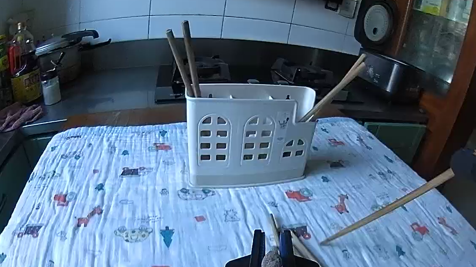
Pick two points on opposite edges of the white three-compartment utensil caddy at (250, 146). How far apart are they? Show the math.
True size ~ 15.5 cm
Edge pixels: (250, 84), (250, 185)
Size in pixels = 185 - 84 = 101 px
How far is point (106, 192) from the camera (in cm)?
33.5
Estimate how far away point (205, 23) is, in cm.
97.8
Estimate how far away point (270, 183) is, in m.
0.415
